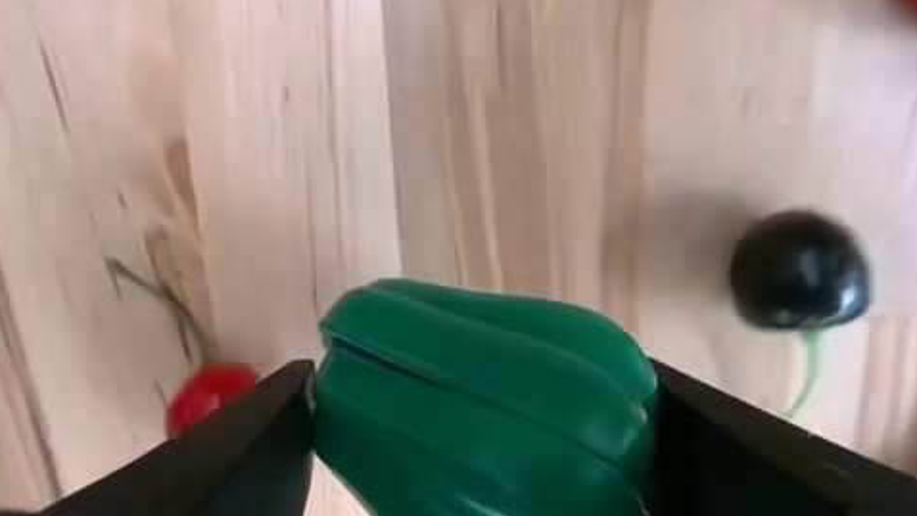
Was the camera aimed too far left to have the red cherry at [223, 380] centred? Return JSON.
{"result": "no"}
From the camera's view, is it untrue that the glossy green toy pepper at [488, 390] is not to the right of the dark cherry at [802, 286]? Return JSON.
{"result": "no"}
If they were matching objects, which would take up fewer pixels in this wrist-camera shot, the red cherry at [223, 380] or the glossy green toy pepper at [488, 390]? Return JSON.
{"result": "the red cherry"}
Suppose the robot spins its wrist half a turn around the camera's viewing axis. Would the dark cherry at [802, 286] then appear left or right of the glossy green toy pepper at [488, 390]? Return JSON.
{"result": "left"}
